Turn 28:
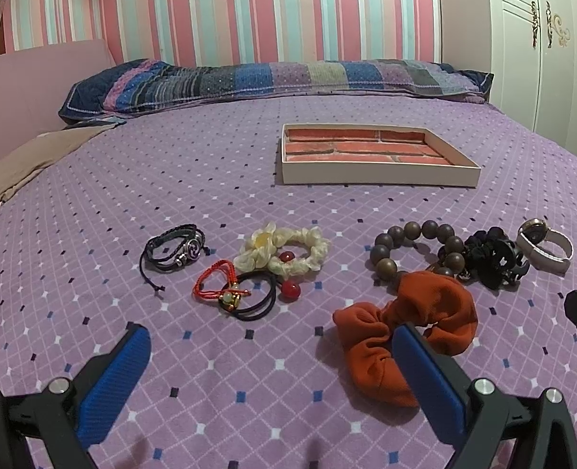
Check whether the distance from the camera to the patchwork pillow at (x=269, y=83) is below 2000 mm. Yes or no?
yes
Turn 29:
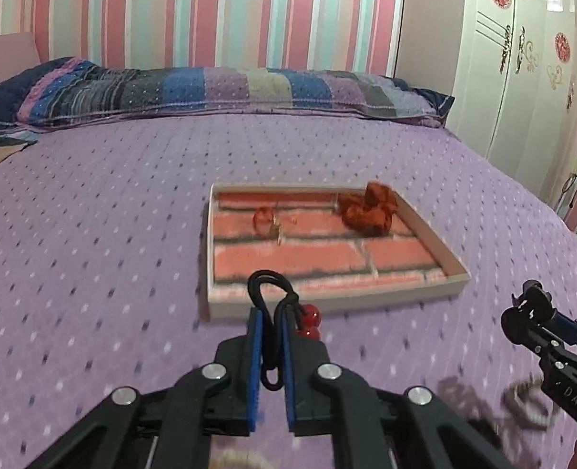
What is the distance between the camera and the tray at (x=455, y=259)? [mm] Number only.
374
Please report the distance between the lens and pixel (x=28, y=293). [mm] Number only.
257
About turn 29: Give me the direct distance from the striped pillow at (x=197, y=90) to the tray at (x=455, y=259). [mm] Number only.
993
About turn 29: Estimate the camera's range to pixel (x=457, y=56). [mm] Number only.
1068
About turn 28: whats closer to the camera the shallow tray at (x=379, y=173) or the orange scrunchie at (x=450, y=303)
orange scrunchie
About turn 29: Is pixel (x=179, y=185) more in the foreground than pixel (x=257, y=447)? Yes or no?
no
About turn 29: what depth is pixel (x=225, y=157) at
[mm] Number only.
636
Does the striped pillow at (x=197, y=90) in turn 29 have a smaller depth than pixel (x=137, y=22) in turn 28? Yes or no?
yes
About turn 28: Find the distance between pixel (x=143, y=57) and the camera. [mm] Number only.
1571
